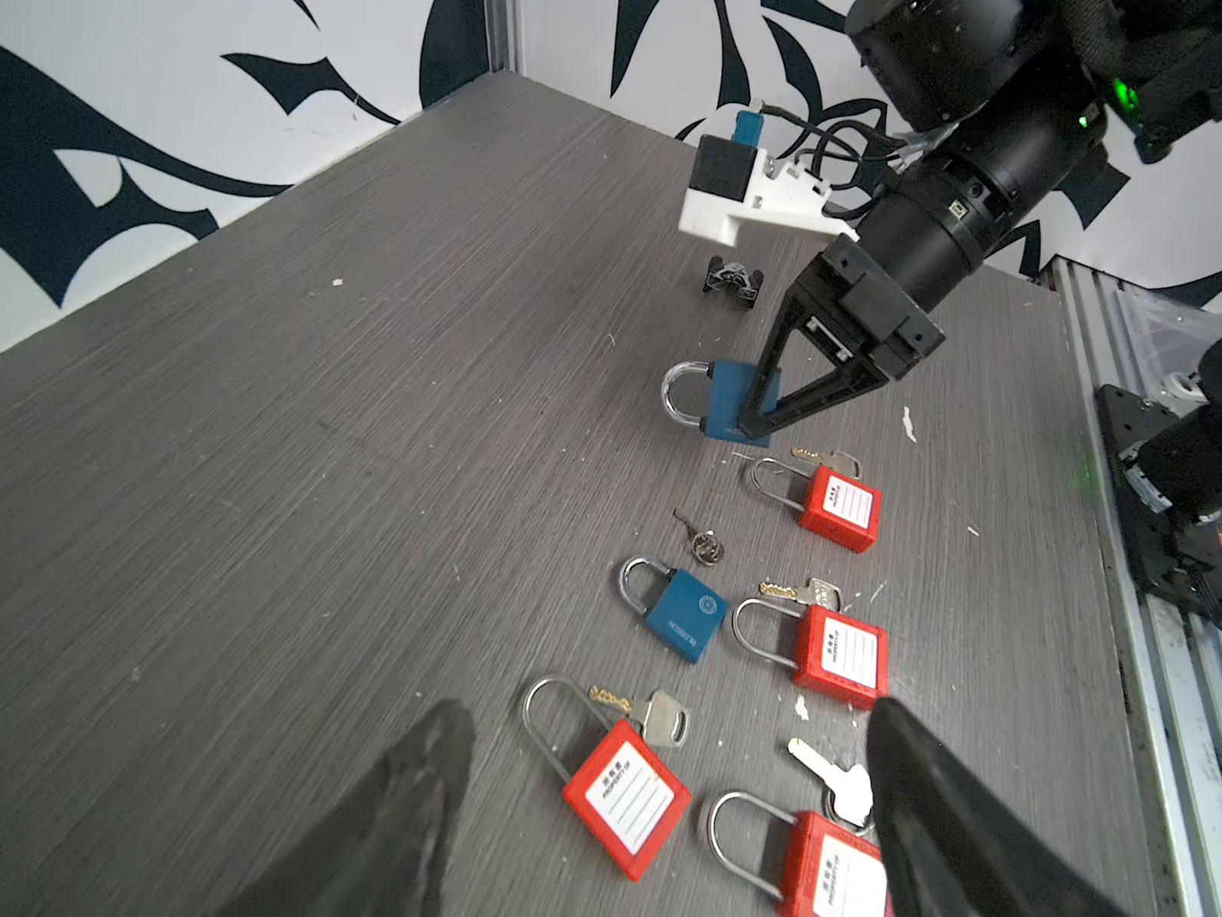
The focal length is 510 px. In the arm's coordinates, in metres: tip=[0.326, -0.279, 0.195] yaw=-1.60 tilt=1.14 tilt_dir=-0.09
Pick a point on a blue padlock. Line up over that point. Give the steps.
Blue padlock: at (686, 616)
Spot straight below the gripper: (606, 815)
Error right in the image ≈ 0.039 m
Error up in the image ≈ 0.085 m
Image right, in the arm's axes = (cos(yaw), sin(yaw)) = (cos(-1.60), sin(-1.60)) = (-0.029, -1.000)
Image up, in the arm's axes = (-sin(yaw), cos(yaw)) = (1.000, -0.029)
Move = error right × image right + error up × image up = 0.039 × (-0.029, -1.000) + 0.085 × (1.000, -0.029) = (0.084, -0.041) m
Target = tip + move = (0.326, -0.279) + (0.084, -0.041) = (0.410, -0.320) m
Length of the move = √(0.084² + (-0.041)²) = 0.093 m
Lined up before the move (within 0.02 m)? 0.093 ≥ 0.02, so no
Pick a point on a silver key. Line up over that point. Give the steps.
Silver key: at (834, 460)
Spot straight below the gripper: (606, 815)
Error right in the image ≈ 0.156 m
Error up in the image ≈ 0.205 m
Image right, in the arm's axes = (cos(yaw), sin(yaw)) = (cos(-1.60), sin(-1.60)) = (-0.029, -1.000)
Image up, in the arm's axes = (-sin(yaw), cos(yaw)) = (1.000, -0.029)
Move = error right × image right + error up × image up = 0.156 × (-0.029, -1.000) + 0.205 × (1.000, -0.029) = (0.200, -0.162) m
Target = tip + move = (0.326, -0.279) + (0.200, -0.162) = (0.526, -0.441) m
Length of the move = √(0.200² + (-0.162)²) = 0.257 m
Lined up before the move (within 0.02 m)? 0.257 ≥ 0.02, so no
